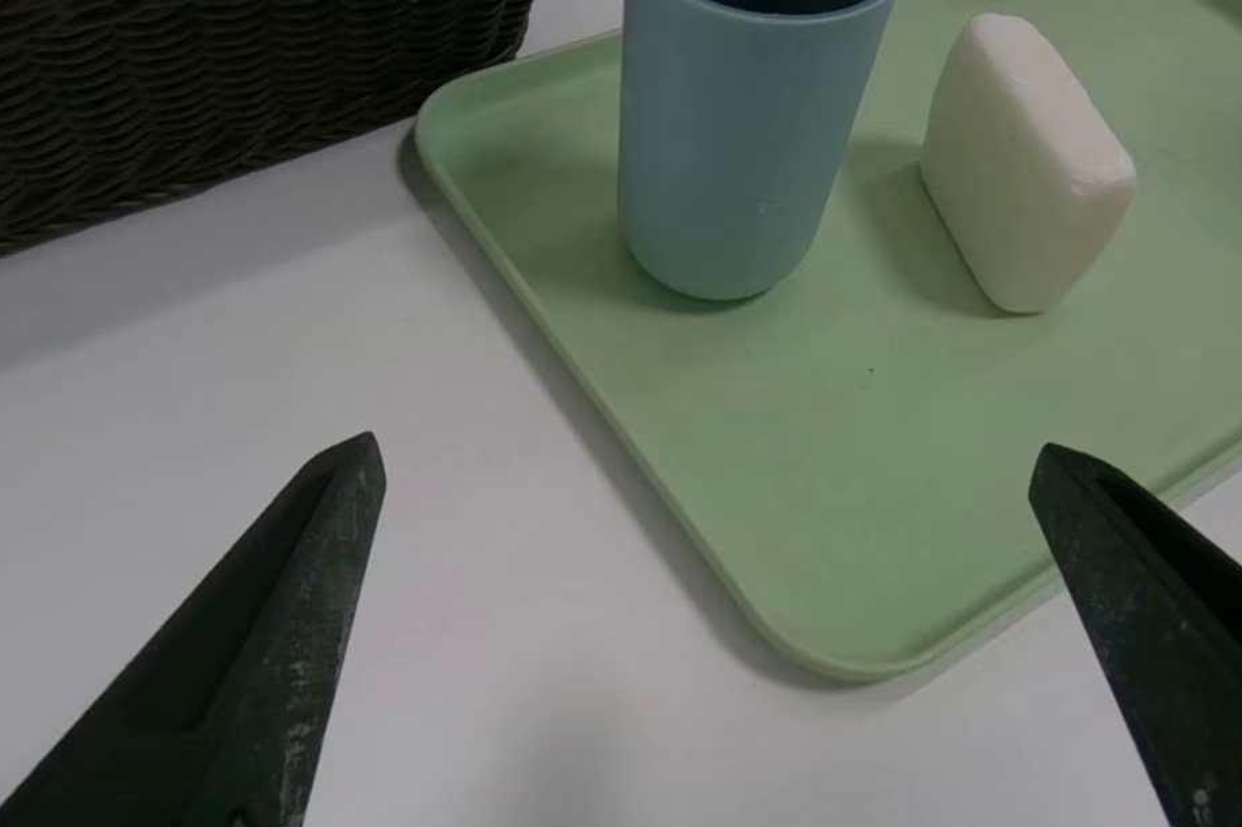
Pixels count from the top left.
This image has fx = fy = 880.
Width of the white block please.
Approximately 59 millimeters.
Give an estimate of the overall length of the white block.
Approximately 85 millimeters.
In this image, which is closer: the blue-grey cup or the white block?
The blue-grey cup.
